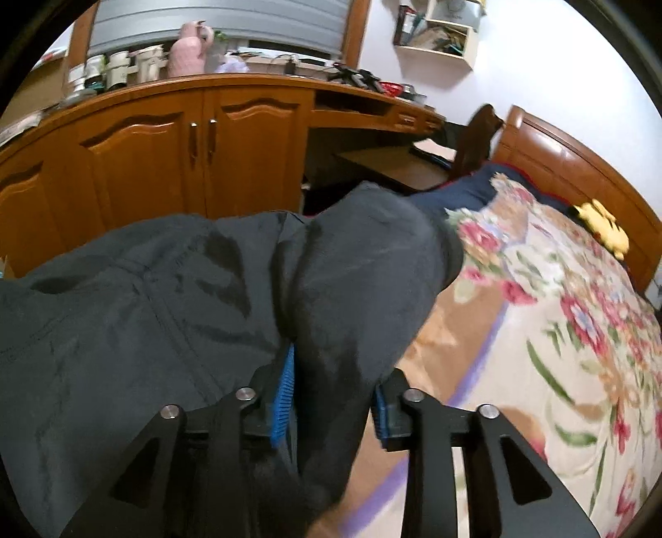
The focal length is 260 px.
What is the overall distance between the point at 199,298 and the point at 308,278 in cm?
9.6

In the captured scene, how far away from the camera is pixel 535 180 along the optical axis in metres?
0.978

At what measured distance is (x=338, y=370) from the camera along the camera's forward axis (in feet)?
0.319

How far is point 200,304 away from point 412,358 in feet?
0.559

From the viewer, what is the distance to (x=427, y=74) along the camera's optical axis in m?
1.158

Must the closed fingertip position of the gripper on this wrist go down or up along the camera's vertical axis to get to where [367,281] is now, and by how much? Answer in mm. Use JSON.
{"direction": "up", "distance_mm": 38}

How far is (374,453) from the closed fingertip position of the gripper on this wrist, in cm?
7.8

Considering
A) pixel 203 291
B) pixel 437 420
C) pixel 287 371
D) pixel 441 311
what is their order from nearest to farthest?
pixel 437 420 → pixel 287 371 → pixel 203 291 → pixel 441 311

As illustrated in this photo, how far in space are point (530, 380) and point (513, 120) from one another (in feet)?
4.974

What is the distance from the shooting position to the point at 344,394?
9.3 cm

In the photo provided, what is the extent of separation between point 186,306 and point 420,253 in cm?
15.8

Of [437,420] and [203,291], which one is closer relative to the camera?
[437,420]

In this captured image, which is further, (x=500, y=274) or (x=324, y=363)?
(x=500, y=274)

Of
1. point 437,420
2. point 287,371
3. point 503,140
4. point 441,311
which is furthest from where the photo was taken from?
point 503,140

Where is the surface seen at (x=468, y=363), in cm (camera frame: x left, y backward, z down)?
(-12.6, -20.3, 7.2)

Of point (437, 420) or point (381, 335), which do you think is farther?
point (381, 335)

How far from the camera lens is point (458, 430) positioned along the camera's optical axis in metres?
0.061

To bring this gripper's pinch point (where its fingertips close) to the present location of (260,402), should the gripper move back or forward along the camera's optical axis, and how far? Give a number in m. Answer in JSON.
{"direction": "back", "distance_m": 0.055}

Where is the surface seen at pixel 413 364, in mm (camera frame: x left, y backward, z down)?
(-69, -197, 65)

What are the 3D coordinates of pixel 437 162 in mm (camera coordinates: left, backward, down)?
(-449, -920, -499)

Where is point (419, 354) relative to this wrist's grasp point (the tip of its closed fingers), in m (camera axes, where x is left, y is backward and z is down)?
(-0.076, -0.077, 0.023)

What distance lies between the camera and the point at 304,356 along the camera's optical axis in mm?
107

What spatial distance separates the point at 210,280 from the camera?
7.23 inches

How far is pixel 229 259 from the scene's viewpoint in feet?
0.644

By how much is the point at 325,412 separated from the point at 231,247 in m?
0.153

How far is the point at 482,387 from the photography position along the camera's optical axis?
0.608 ft

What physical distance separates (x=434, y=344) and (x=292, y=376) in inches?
6.38
